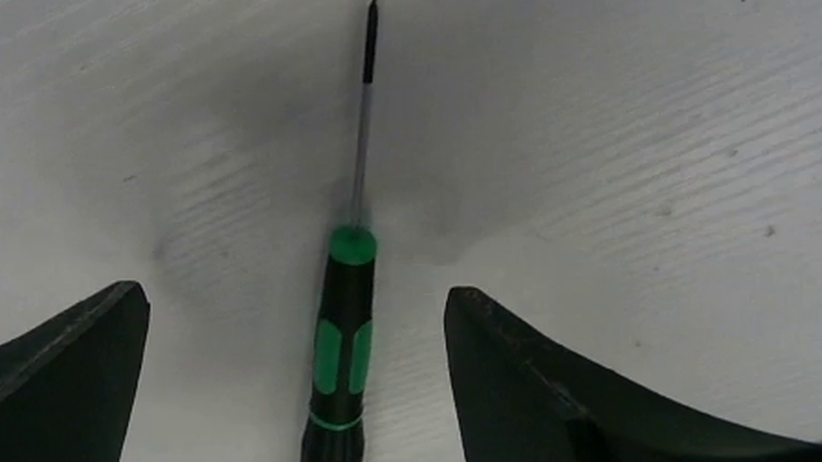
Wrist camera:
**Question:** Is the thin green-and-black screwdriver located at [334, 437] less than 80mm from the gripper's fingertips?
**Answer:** yep

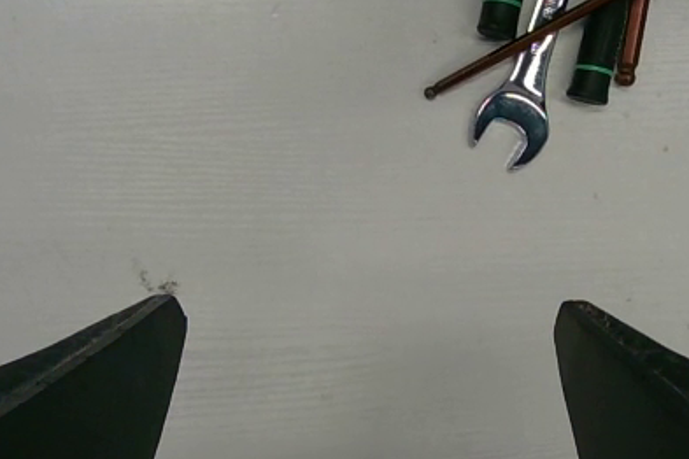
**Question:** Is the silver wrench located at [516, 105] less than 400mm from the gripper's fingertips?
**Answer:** yep

